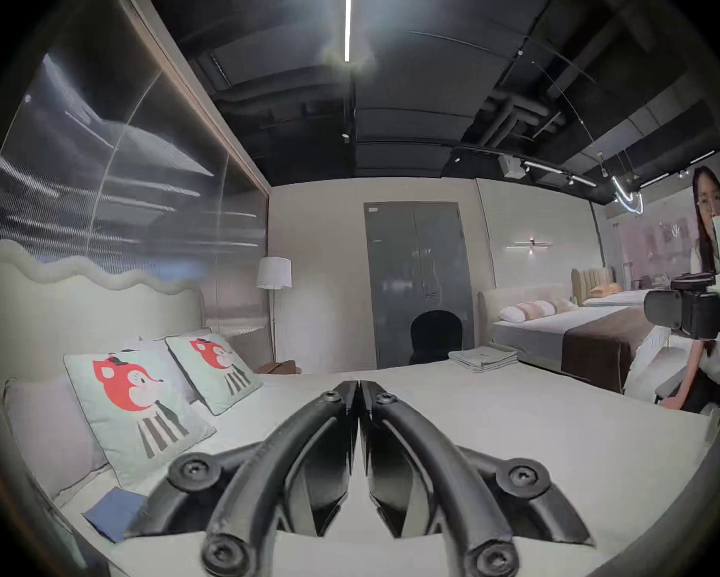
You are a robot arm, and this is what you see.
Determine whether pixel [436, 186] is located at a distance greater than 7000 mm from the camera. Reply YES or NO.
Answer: NO
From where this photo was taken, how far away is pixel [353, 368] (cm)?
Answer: About 283.5 cm from the camera.
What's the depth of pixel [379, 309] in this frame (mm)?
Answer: Somewhere near 2924 mm.
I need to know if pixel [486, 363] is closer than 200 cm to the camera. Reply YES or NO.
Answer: YES
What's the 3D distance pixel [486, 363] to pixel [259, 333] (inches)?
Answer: That's roughly 93.0 in.
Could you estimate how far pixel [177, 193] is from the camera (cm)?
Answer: Roughly 113.0 cm.
